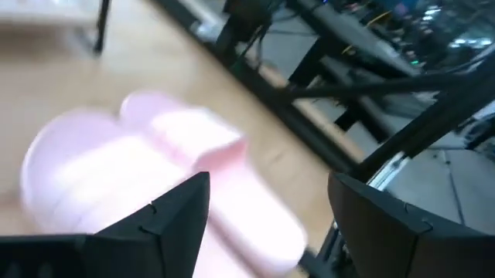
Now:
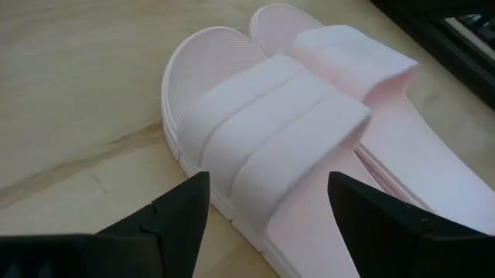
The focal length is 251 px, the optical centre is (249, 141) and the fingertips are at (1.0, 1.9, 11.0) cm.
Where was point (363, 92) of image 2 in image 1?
[192, 161]
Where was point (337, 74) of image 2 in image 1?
[175, 149]
